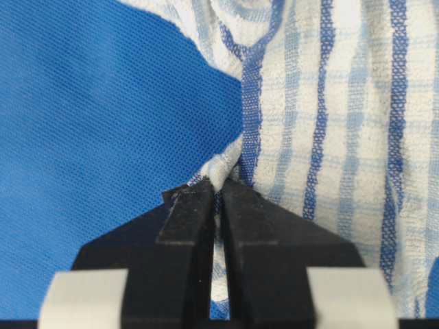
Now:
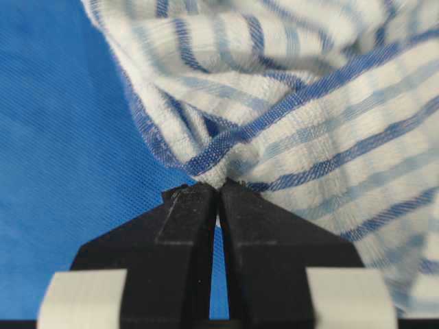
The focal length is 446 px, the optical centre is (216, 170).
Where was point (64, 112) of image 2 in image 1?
out of view
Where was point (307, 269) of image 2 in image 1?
on the gripper
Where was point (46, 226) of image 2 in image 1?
out of view
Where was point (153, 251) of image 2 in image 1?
on the gripper
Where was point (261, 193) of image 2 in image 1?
moved
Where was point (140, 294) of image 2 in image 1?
on the gripper
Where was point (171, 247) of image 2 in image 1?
on the gripper
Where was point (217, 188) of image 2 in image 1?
moved
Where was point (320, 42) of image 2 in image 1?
out of view
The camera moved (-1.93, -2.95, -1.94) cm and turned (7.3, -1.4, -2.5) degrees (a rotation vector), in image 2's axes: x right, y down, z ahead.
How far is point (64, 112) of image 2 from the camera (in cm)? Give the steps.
Same point in image 1: out of view, so can't triangulate
Depth ≈ 20.1 cm
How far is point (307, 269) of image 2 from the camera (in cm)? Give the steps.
Same point in image 1: it moves with the camera, so can't triangulate
Depth ≈ 7.9 cm
